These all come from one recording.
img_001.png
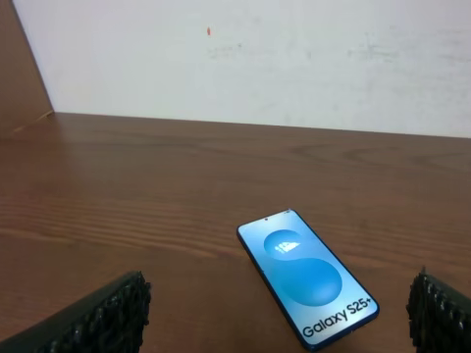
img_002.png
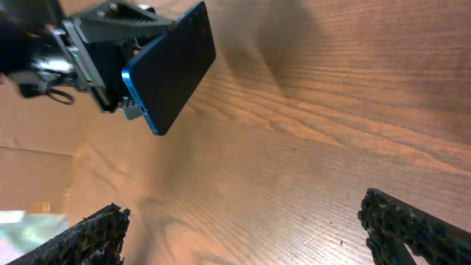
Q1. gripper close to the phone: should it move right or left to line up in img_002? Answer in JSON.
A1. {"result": "left"}

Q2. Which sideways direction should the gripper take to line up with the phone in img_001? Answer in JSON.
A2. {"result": "right"}

